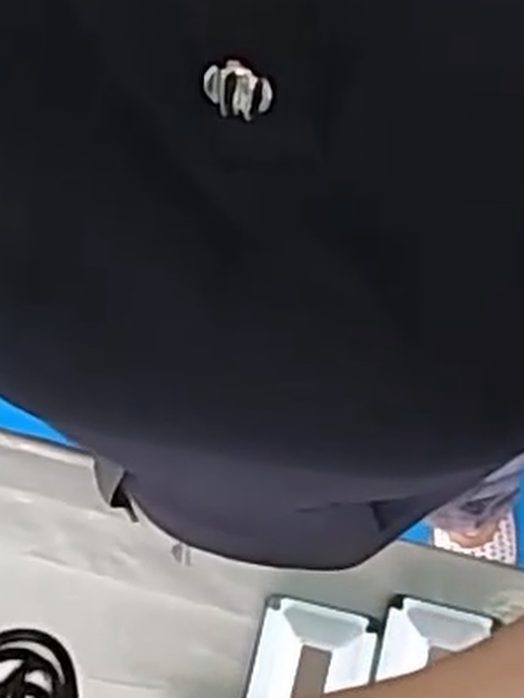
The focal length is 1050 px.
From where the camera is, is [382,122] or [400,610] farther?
[400,610]

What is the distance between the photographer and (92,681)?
0.62m

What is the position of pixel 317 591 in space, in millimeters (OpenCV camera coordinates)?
(32, 141, 616)

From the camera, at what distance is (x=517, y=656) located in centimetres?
15.3

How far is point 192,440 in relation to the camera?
303 mm

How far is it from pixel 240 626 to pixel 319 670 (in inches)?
2.13

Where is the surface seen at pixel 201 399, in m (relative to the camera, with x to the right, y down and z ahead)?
(-0.016, 0.014, 0.286)

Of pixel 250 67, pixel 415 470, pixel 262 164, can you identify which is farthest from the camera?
pixel 415 470

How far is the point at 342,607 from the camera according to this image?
61.4 centimetres

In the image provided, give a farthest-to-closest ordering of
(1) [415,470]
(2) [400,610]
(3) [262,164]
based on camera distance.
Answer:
(2) [400,610], (1) [415,470], (3) [262,164]

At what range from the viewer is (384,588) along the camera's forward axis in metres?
0.61

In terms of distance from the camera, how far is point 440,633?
591mm

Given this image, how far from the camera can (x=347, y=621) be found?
60.9cm

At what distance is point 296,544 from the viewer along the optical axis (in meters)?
0.50

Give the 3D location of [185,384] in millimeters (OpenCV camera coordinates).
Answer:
(-20, 9, 279)

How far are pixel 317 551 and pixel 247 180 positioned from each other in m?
0.30

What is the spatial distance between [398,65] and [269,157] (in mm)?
34

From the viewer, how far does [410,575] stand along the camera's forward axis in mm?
616

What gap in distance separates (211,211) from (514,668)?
0.411ft

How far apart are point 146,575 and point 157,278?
39.6cm

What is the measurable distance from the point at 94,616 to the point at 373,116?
48.5 centimetres

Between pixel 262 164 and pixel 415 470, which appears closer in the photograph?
pixel 262 164
